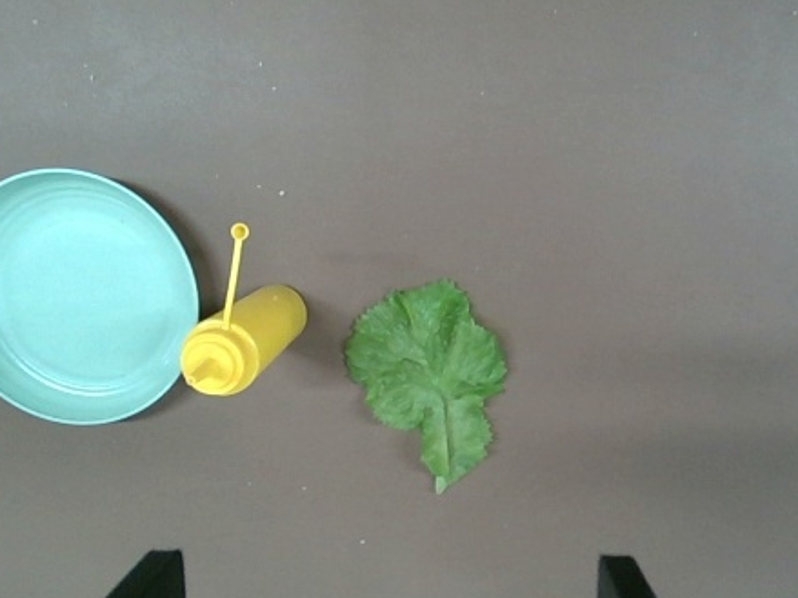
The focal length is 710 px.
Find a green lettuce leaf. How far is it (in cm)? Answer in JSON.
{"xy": [429, 368], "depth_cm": 55.1}
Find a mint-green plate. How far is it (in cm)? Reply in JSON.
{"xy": [69, 286], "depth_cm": 55.1}
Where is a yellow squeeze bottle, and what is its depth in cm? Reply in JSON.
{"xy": [231, 348], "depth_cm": 40.7}
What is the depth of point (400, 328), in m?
0.548
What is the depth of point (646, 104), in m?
0.520
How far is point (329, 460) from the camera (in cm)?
58.1
